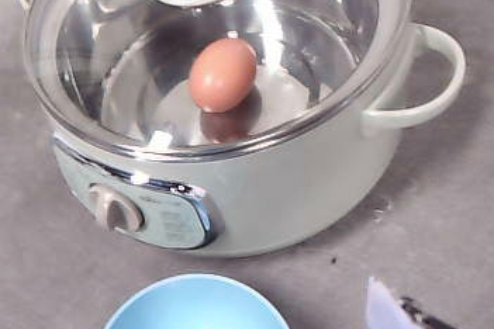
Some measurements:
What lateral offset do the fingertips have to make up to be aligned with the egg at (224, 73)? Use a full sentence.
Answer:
The left/right gap between the gripper fingers and the egg at (224, 73) measures 0.046 m to the right.
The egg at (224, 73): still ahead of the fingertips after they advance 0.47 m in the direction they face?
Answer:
no
